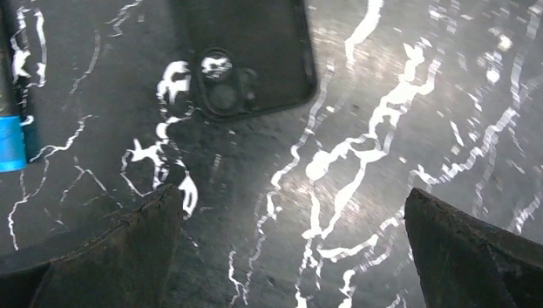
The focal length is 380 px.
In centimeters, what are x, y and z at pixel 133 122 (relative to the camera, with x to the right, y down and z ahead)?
(-8.6, -2.0, 24.3)

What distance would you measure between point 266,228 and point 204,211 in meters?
0.043

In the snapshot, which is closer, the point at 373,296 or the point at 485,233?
the point at 485,233

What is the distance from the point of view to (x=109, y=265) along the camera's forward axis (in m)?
0.096

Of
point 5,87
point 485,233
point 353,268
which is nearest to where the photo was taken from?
point 485,233

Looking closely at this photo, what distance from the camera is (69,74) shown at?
236 millimetres

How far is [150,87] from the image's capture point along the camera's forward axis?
23.9cm

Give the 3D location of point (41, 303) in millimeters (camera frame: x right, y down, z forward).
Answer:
(-42, 28, 72)

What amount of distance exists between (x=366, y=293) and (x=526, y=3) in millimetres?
226

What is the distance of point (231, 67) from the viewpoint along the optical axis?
236mm

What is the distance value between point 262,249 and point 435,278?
162 millimetres

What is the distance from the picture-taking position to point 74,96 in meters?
0.239

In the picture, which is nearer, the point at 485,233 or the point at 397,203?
the point at 485,233

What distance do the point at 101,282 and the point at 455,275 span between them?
9.1 cm

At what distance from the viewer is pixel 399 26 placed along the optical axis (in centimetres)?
23.3

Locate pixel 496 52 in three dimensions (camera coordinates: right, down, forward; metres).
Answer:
(0.149, -0.067, 0.237)

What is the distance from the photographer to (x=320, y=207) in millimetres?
257

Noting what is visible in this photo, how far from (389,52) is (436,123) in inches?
2.27

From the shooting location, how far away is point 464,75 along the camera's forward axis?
0.786ft

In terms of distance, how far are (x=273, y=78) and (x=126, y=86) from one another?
91mm

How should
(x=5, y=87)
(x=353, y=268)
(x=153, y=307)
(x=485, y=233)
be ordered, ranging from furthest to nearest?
(x=353, y=268), (x=5, y=87), (x=153, y=307), (x=485, y=233)

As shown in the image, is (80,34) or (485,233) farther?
(80,34)

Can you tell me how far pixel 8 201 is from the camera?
253 mm
